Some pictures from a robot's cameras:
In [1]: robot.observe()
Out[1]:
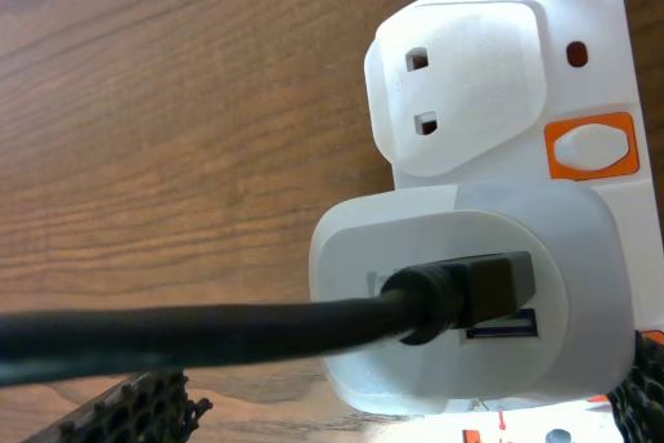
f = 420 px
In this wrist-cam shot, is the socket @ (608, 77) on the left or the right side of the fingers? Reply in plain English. Aligning the TCP with the socket @ (608, 77) requires a shift to the right.
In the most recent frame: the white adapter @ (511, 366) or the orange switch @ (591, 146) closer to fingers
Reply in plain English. Given the white adapter @ (511, 366) and the orange switch @ (591, 146), the closer one to the gripper is the white adapter.
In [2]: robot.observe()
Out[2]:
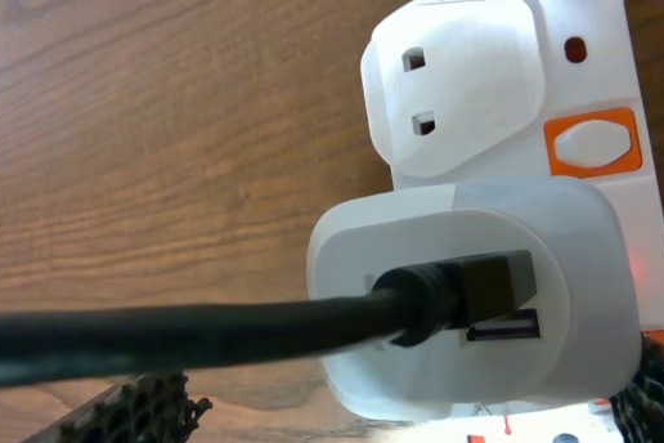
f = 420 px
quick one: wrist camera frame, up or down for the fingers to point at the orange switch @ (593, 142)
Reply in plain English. To aim directly at the orange switch @ (593, 142), the end effector must shift, in its own camera frame, up.
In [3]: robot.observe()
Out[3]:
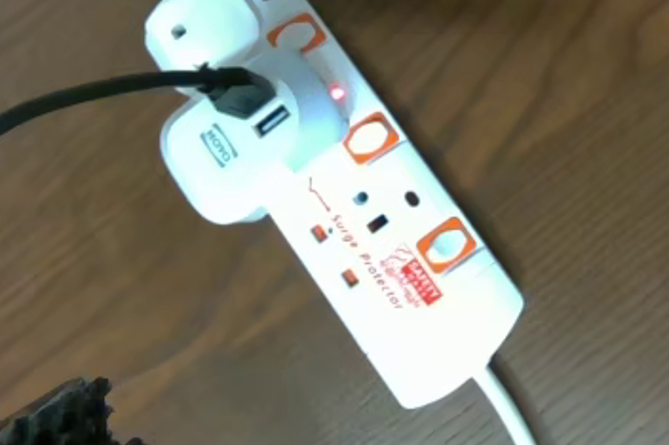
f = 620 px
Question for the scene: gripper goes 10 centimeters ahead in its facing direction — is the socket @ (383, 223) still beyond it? yes
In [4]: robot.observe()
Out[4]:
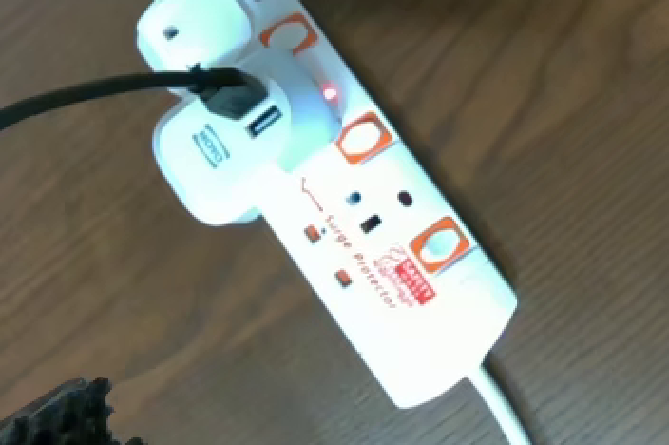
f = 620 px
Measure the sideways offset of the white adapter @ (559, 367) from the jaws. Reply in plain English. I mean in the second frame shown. The left/right gap between the gripper fingers and the white adapter @ (559, 367) measures 3.2 centimeters right.
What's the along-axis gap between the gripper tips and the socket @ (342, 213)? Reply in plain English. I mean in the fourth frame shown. The fingertips would draw level with the socket @ (342, 213) after a forward move of 15.7 centimeters.
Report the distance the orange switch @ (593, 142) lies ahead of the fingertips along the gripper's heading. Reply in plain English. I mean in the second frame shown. The forward distance from the fingertips along the approach axis to the orange switch @ (593, 142) is 2.9 centimeters.
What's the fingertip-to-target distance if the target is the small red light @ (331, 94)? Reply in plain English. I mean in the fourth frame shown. Measured at the fingertips, my distance to the small red light @ (331, 94) is 17.9 centimeters.
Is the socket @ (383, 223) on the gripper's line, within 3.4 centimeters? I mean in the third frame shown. no
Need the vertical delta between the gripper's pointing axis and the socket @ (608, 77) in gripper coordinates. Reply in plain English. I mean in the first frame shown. According to the wrist camera, the socket @ (608, 77) sits relative to the claw's center line at 6.3 centimeters up.
